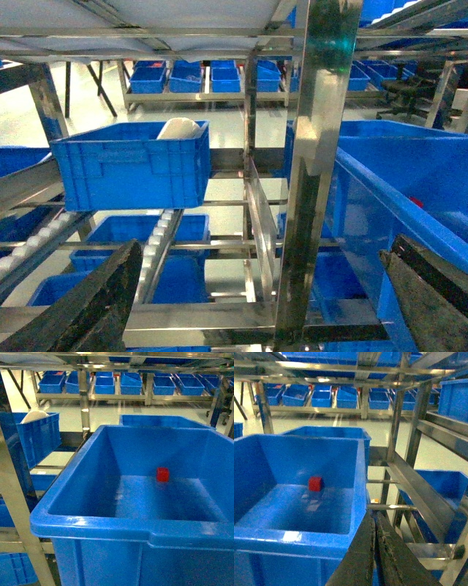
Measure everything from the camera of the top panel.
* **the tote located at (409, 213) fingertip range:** 0.236 m
